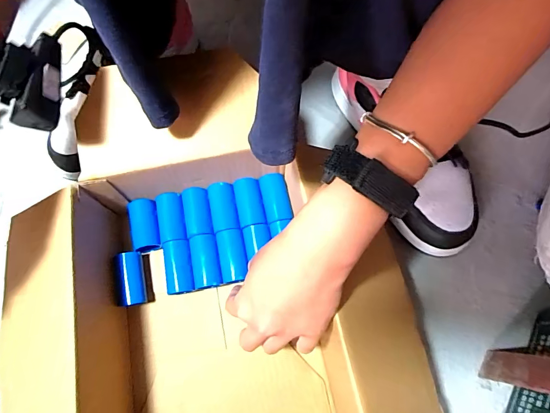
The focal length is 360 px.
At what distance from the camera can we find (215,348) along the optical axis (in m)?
0.361

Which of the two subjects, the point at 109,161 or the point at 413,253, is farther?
the point at 413,253

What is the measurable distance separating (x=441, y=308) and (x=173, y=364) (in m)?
0.283

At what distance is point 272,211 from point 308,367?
162 millimetres

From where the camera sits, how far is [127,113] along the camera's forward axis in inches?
12.49

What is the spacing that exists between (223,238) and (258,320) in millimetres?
118

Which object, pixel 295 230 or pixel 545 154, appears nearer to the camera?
pixel 295 230

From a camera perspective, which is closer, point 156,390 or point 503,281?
point 156,390

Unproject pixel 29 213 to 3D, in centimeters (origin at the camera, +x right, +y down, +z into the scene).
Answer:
(-24.2, 0.7, 33.0)

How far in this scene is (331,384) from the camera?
35.5cm

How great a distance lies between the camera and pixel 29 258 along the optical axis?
31.1cm

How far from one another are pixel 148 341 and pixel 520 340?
0.379 meters

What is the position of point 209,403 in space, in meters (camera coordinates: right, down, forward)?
(-0.064, 0.192, 0.343)

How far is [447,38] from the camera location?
0.695ft

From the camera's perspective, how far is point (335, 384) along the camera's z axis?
35.4 centimetres

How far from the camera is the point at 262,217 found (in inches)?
15.03

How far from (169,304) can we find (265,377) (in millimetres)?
123

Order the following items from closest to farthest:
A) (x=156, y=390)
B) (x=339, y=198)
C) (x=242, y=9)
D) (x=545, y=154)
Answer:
(x=339, y=198) < (x=156, y=390) < (x=545, y=154) < (x=242, y=9)

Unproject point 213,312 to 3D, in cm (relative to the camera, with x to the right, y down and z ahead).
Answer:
(-6.6, 11.3, 37.4)

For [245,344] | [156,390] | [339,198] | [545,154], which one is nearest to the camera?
[339,198]

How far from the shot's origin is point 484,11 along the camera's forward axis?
7.91 inches

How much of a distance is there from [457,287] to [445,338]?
5.4cm

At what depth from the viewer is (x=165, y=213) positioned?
37.8 cm
